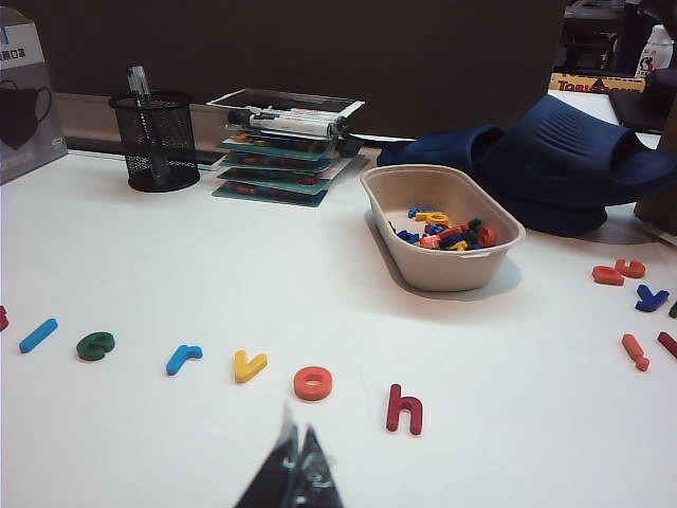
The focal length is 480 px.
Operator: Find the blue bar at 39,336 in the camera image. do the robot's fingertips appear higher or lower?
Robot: lower
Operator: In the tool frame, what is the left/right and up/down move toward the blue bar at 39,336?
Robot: left by 0.208 m, down by 0.145 m
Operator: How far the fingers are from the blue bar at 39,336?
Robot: 0.317 m
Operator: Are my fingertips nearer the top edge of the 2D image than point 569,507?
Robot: yes
